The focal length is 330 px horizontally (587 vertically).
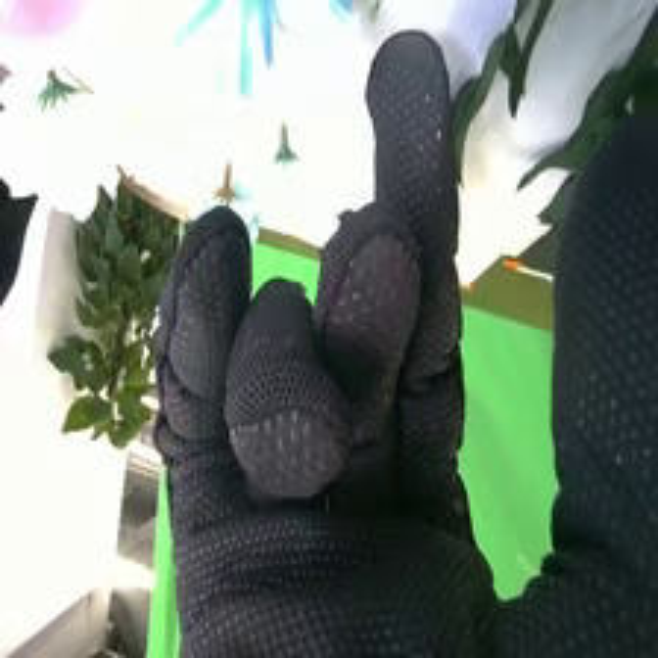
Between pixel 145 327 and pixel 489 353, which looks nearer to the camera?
pixel 489 353

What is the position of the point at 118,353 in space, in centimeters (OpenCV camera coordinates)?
(-171.5, 12.3, 265.1)

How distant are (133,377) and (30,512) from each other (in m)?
0.807

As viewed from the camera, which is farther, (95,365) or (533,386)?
(95,365)

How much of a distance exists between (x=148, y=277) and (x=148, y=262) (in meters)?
0.067

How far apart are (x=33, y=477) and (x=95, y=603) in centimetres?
102.3

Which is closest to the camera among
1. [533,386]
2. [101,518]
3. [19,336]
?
[533,386]

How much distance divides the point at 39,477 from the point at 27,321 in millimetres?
662

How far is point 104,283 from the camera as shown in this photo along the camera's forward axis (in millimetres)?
2466

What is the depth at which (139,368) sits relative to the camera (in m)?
2.691

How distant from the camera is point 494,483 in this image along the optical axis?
106.5cm

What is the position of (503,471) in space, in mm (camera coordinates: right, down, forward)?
(554, 263, 1065)

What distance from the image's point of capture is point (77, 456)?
8.682 feet

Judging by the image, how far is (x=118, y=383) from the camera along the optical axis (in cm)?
264.8

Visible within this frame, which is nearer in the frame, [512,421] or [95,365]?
[512,421]

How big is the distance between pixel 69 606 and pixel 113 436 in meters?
0.939

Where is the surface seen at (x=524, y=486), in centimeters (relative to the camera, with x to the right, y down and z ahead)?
(62.0, 28.9, 106.3)

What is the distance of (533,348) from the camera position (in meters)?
1.069

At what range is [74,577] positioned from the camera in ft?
9.066

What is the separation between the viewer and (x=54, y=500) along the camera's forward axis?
2.497m

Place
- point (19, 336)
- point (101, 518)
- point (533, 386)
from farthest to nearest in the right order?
point (101, 518) → point (19, 336) → point (533, 386)

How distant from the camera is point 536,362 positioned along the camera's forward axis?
3.504ft

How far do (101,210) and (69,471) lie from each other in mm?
1186
